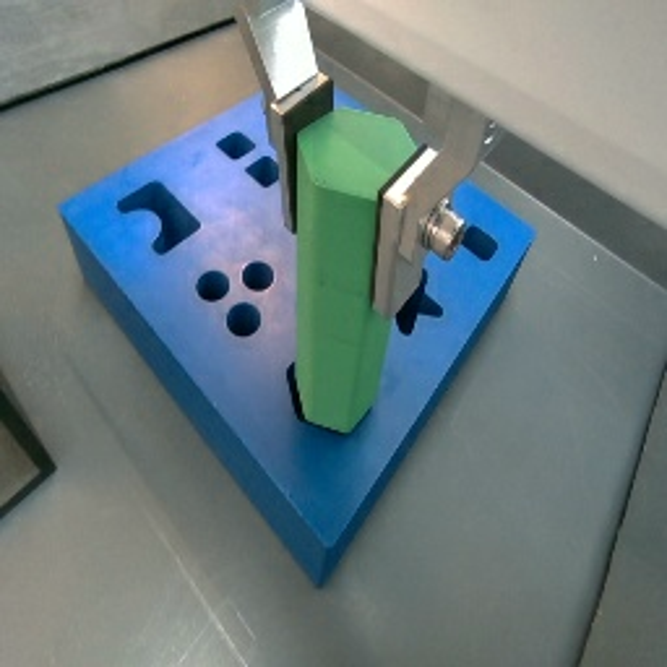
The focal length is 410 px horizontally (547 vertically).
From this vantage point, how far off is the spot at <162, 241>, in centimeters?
25.8 centimeters.
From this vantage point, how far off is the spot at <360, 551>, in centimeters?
22.1 centimeters.
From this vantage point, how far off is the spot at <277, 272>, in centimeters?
24.5 centimeters.
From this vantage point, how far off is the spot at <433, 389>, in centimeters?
21.6 centimeters.
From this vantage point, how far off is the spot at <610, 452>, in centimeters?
26.8 centimeters.
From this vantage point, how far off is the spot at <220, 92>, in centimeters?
43.5 centimeters.
